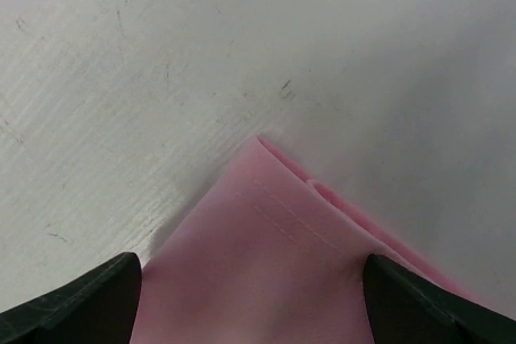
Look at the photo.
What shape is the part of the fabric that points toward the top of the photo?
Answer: A pointed corner
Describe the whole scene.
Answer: A piece of pink fabric with a stitched hem lies on a pale, scuffed surface, with one corner pointing up. Two dark gripper fingers reach in from the lower left and lower right. Part of the surface on the right is in soft shadow.
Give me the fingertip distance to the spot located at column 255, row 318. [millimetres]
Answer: 22 mm
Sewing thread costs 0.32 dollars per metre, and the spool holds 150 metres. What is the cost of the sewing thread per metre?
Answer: The sewing thread costs 0.32 dollars per metre.
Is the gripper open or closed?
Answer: The gripper is open, with its two fingers spread apart.
